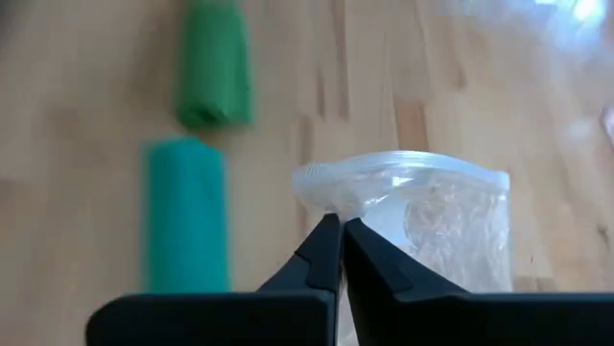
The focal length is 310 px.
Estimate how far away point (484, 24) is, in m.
0.350
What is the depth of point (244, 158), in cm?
23.0
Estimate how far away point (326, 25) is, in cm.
29.6
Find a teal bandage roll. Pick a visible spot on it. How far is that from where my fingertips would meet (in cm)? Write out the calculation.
Where the fingertips would meet: pixel (342, 226), depth ≈ 10.9 cm
Teal bandage roll: pixel (186, 258), depth ≈ 18.3 cm
Forward = object depth − fingertip depth = 18.3 − 10.9 = 7.4 cm
Right of the fingertips ≈ -8.5 cm
Down from the fingertips ≈ 3.1 cm
Straight-line distance = √(forward² + right² + down²) = √(7.4² + (-8.5)² + 3.1²) = 11.7 cm
